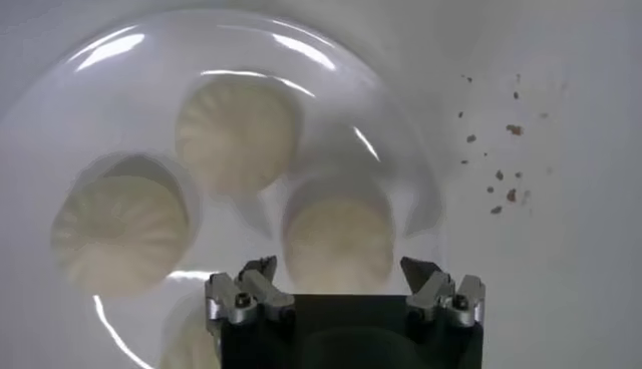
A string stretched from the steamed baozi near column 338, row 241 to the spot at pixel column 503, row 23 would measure 0.229 metres.
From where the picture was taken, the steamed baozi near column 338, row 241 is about 0.255 metres away.
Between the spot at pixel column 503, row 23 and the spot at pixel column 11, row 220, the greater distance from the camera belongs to the spot at pixel column 503, row 23.
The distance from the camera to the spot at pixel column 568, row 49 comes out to 0.285 metres.
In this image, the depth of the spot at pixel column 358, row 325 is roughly 0.142 metres.
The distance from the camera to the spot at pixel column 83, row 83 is 0.220 metres.
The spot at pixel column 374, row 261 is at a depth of 0.258 metres.
